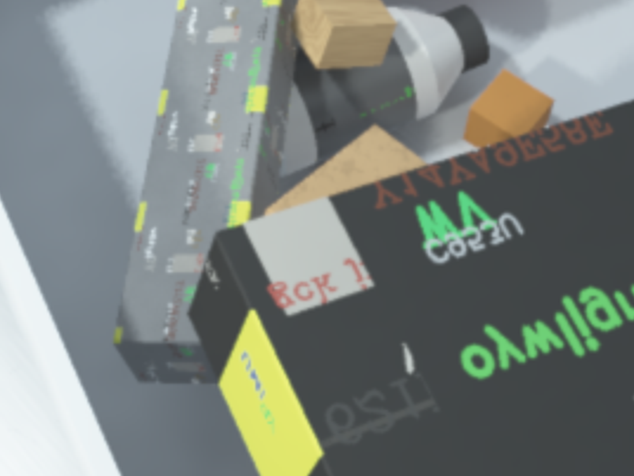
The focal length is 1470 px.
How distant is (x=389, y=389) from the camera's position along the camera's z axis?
1.367ft

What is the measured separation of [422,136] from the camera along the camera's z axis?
0.696 metres

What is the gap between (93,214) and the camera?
0.672m

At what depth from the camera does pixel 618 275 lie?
45.2 cm

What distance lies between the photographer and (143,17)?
722 millimetres

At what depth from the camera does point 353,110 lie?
25.60 inches

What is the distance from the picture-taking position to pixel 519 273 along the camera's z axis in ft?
1.458

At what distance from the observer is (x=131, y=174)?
68.2 centimetres

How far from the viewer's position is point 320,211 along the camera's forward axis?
17.29 inches
